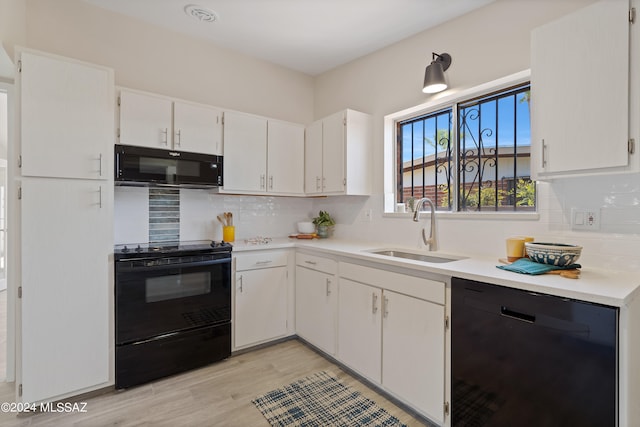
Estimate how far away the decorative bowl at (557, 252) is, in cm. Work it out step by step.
Edges: (525, 251), (580, 256)
Actual size ≈ 27.2 cm
Size in pixels = √((580 − 525)² + (256 − 251)²) = 55 px
Focal length ≈ 310 px
Distance from the camera = focal length × actual size ÷ size in pixels = 310 × 27.2 ÷ 55 = 153.3 cm
